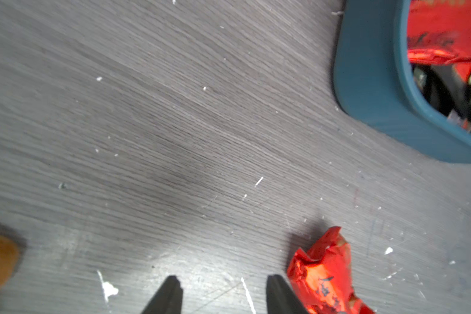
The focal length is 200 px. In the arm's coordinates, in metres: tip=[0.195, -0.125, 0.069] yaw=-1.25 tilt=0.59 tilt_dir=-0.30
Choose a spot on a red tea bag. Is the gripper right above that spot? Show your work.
Red tea bag: at (320, 268)
Spot straight below the gripper: (190, 248)
Error right in the image ≈ 0.098 m
Error up in the image ≈ -0.018 m
Image right, in the arm's axes = (cos(yaw), sin(yaw)) = (cos(-1.25), sin(-1.25)) = (0.315, -0.949)
Image up, in the arm's axes = (-sin(yaw), cos(yaw)) = (0.949, 0.315)
Move = error right · image right + error up · image up = 0.098 · (0.315, -0.949) + (-0.018) · (0.949, 0.315) = (0.014, -0.099) m
Target = tip + move = (0.195, -0.125) + (0.014, -0.099) = (0.209, -0.224) m
Length of the move = √(0.014² + (-0.099)²) = 0.100 m
Lined up (within 0.02 m)? 0.100 ≥ 0.02, so no
